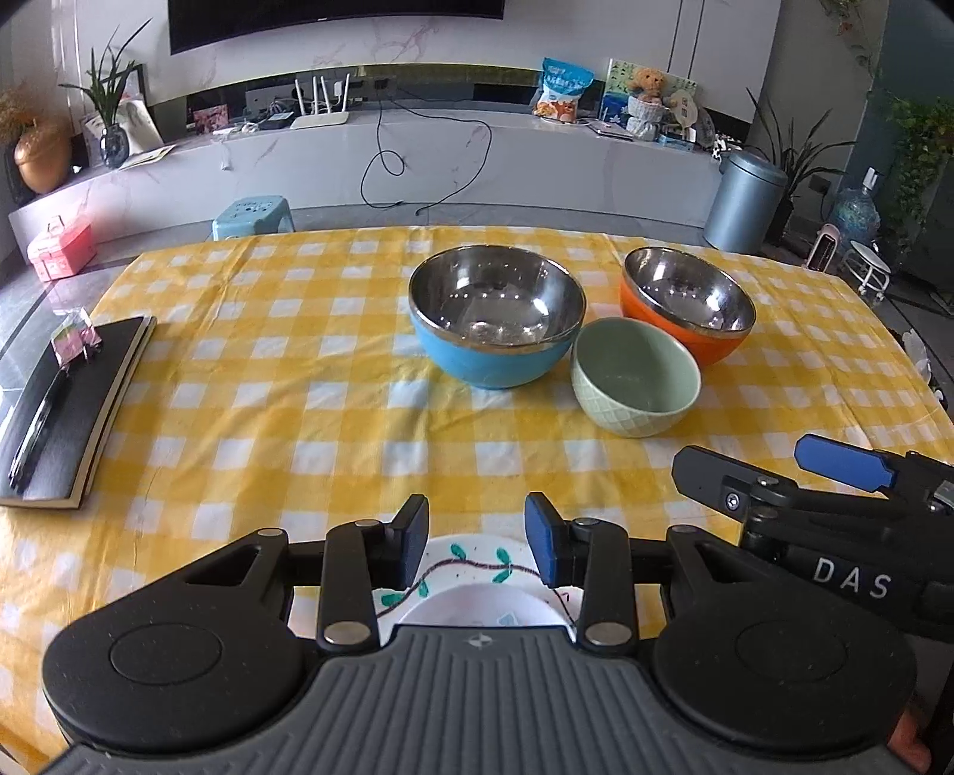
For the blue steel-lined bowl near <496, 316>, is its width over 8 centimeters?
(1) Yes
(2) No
(1) Yes
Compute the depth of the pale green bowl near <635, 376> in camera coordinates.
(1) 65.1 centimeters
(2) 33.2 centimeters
(2) 33.2 centimeters
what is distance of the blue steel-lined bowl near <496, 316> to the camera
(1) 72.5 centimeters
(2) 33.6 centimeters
(2) 33.6 centimeters
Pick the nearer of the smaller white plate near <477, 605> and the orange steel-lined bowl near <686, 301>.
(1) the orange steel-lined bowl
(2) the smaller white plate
(2) the smaller white plate
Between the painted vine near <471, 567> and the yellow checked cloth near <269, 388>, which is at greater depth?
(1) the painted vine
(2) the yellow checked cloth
(2) the yellow checked cloth
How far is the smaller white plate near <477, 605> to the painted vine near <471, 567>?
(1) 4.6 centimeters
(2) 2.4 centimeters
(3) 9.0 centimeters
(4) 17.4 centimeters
(2) 2.4 centimeters
